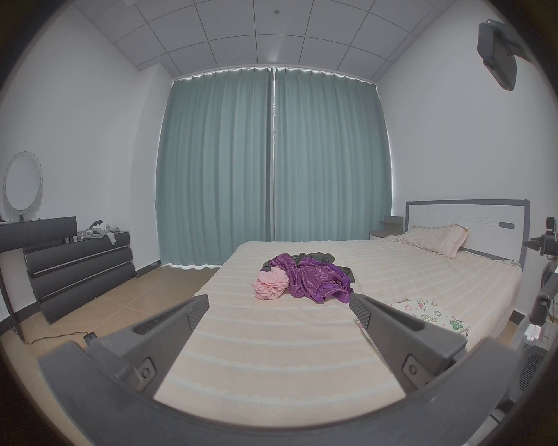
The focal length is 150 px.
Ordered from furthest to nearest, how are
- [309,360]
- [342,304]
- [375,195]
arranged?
[375,195] → [342,304] → [309,360]

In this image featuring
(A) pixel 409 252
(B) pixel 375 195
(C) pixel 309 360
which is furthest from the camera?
(B) pixel 375 195

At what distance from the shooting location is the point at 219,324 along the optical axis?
0.38 m

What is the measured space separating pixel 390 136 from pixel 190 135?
9.309 ft

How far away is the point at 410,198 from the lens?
59.81 inches

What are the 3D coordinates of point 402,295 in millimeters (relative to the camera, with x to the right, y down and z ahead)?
(492, 286, 453)

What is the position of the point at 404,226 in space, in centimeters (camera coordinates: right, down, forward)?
(163.8, 4.1, 160.8)

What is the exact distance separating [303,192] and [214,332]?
169.0 centimetres

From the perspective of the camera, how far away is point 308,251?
119.3cm

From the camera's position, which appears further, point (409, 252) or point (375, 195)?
point (375, 195)

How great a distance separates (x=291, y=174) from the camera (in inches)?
70.16

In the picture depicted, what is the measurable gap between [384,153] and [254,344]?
2.58 metres

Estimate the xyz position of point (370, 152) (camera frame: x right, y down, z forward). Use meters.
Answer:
(1.290, -1.004, 1.802)

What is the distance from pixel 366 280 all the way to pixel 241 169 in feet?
5.53

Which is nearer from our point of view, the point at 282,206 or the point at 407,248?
the point at 407,248

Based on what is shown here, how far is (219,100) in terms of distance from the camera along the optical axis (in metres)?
1.63

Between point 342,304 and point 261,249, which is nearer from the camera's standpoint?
point 342,304

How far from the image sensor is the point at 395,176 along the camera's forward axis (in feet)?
5.79

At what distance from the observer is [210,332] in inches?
13.35

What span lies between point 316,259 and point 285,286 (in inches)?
9.76

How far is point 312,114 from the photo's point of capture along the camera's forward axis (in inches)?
67.97

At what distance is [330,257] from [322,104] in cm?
209.2

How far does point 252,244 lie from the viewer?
4.791 feet
